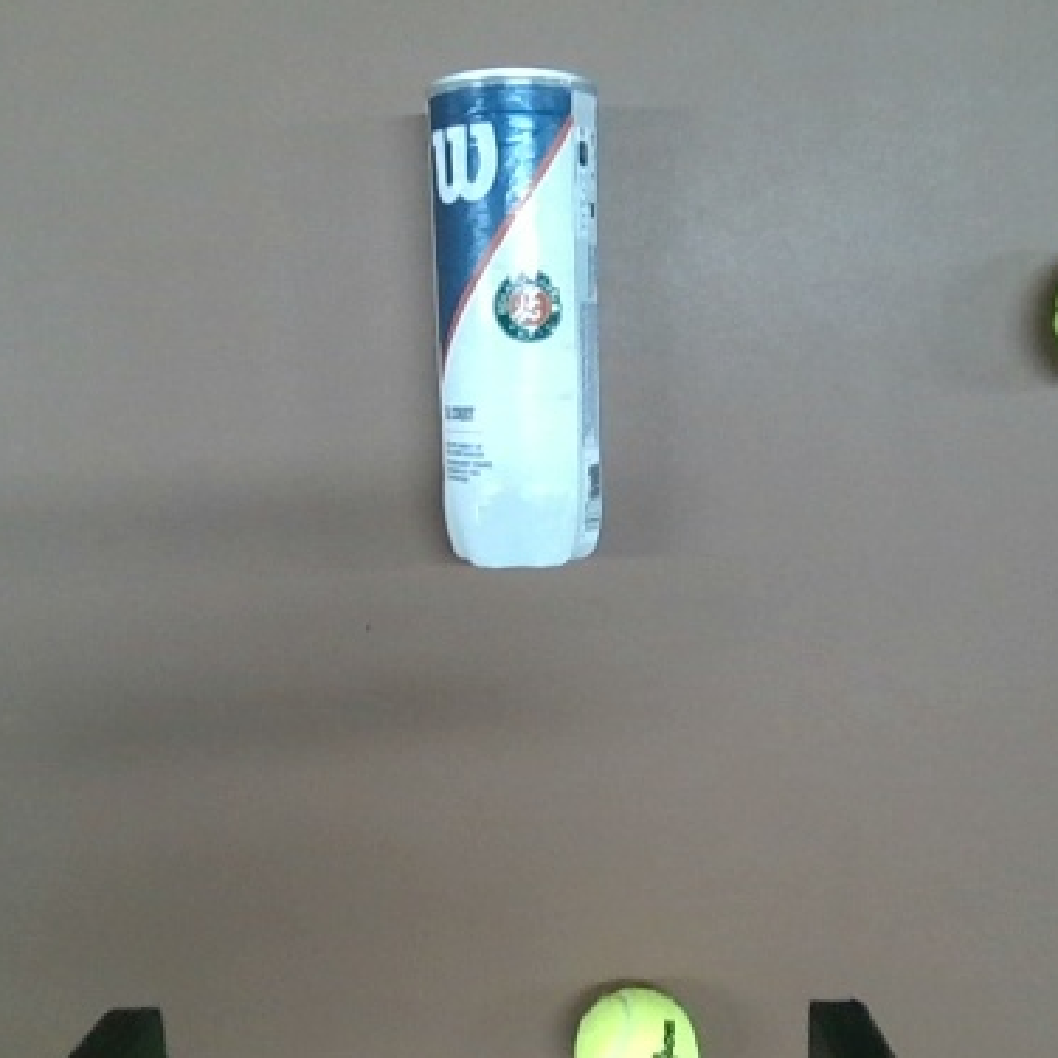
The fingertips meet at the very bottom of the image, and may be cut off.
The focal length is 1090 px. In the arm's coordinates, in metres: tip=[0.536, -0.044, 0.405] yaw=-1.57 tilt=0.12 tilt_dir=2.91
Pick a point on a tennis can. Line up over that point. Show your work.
Tennis can: at (516, 324)
Spot straight below the gripper: (553, 556)
Gap right in the image ~ -0.013 m
Gap up in the image ~ 0.114 m
Image right, in the arm's axes = (cos(yaw), sin(yaw)) = (cos(-1.57), sin(-1.57)) = (0.001, -1.000)
Image up, in the arm's axes = (-sin(yaw), cos(yaw)) = (1.000, 0.001)
Move = gap right * image right + gap up * image up = -0.013 * (0.001, -1.000) + 0.114 * (1.000, 0.001) = (0.114, 0.013) m
Target = tip + move = (0.536, -0.044) + (0.114, 0.013) = (0.650, -0.031) m
Length of the move = sqrt(0.114**2 + 0.013**2) = 0.115 m
Lined up to begin with (within 0.02 m)? 0.115 >= 0.02, so no
